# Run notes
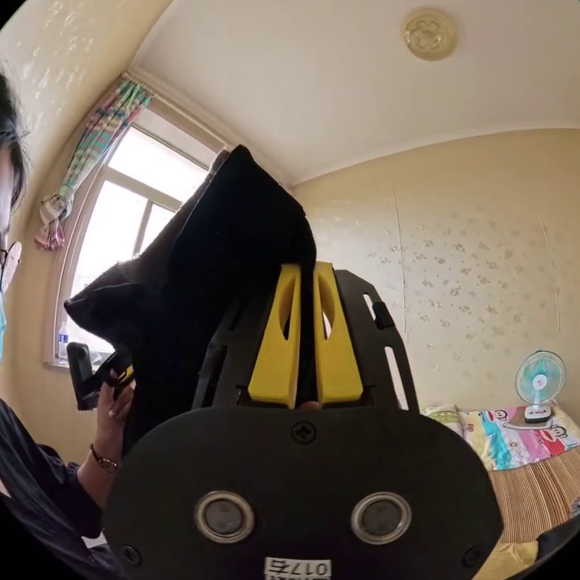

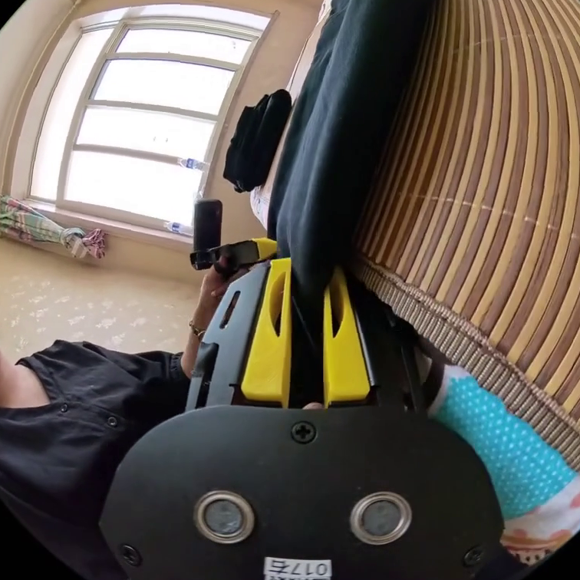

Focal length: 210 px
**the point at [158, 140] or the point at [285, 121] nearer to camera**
the point at [285, 121]

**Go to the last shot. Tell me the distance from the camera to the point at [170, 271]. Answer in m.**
1.52 m

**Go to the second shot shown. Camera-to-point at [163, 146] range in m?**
1.17 m

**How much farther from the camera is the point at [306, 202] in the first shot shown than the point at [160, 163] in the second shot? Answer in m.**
1.12 m

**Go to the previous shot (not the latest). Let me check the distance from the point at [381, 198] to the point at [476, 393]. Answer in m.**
1.88 m

